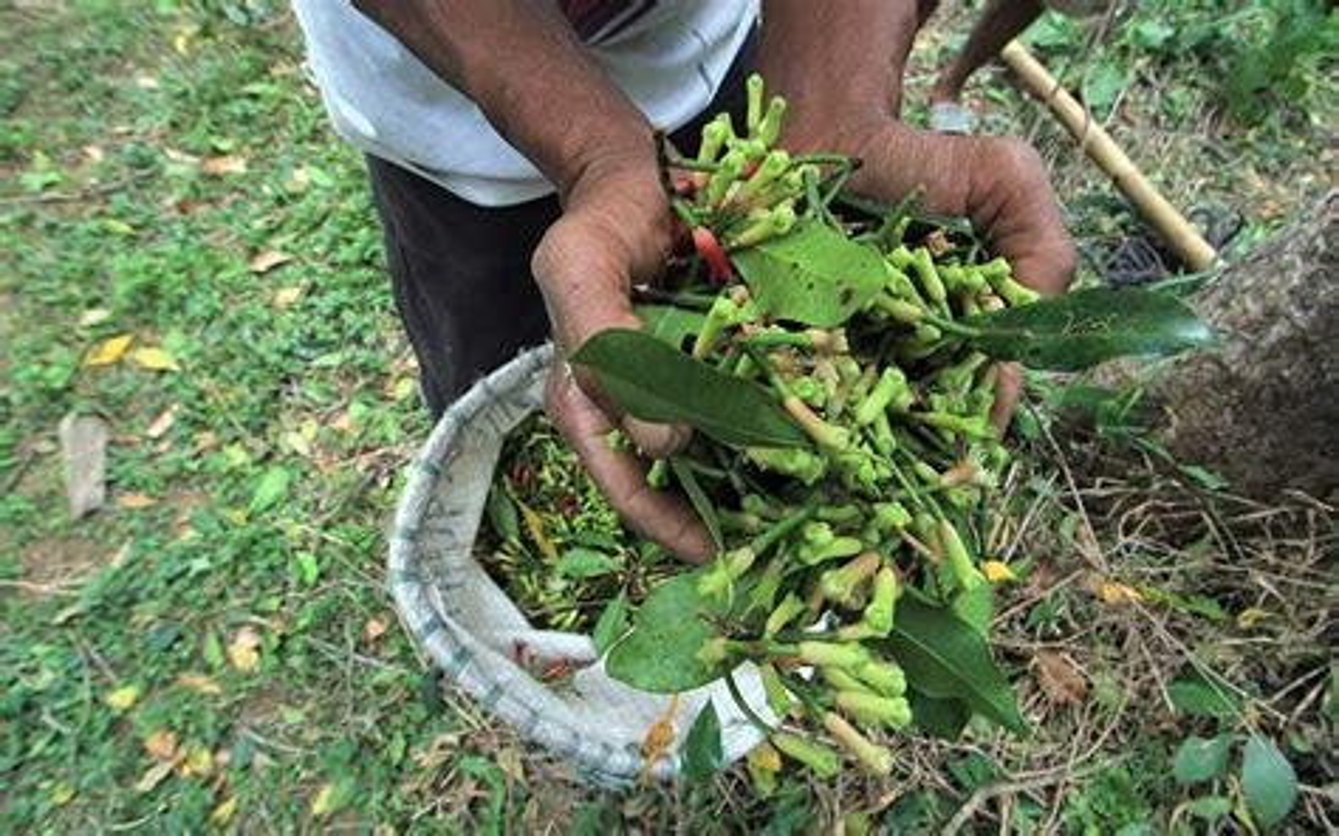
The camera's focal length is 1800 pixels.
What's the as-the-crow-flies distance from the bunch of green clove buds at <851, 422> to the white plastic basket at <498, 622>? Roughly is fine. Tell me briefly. It comes to 44 cm.
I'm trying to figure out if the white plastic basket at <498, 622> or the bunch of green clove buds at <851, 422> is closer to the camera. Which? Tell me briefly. Pretty sure it's the bunch of green clove buds.
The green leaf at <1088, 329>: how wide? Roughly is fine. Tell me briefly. It's about 3 cm across.
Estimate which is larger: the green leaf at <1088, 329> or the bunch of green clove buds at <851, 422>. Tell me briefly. The bunch of green clove buds is bigger in reality.
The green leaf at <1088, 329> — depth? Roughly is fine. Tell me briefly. I'd estimate 83 cm.
